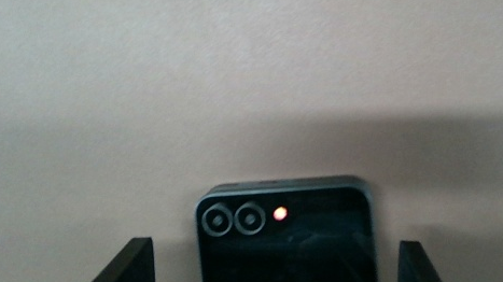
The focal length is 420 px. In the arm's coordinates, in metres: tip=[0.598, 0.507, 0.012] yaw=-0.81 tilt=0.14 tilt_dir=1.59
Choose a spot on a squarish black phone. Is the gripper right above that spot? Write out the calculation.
Squarish black phone: at (289, 265)
Where the gripper would land: (281, 247)
Offset right in the image ≈ 0.003 m
Offset up in the image ≈ -0.007 m
Image right, in the arm's axes = (cos(yaw), sin(yaw)) = (cos(-0.81), sin(-0.81)) = (0.689, -0.724)
Image up, in the arm's axes = (-sin(yaw), cos(yaw)) = (0.724, 0.689)
Move = offset right * image right + offset up * image up = 0.003 * (0.689, -0.724) + (-0.007) * (0.724, 0.689) = (-0.003, -0.007) m
New position = tip + move = (0.598, 0.507) + (-0.003, -0.007) = (0.595, 0.500) m
Distance to move = sqrt((-0.003)^2 + (-0.007)^2) = 0.008 m
Lined up (within 0.02 m)? 0.008 < 0.02, so yes
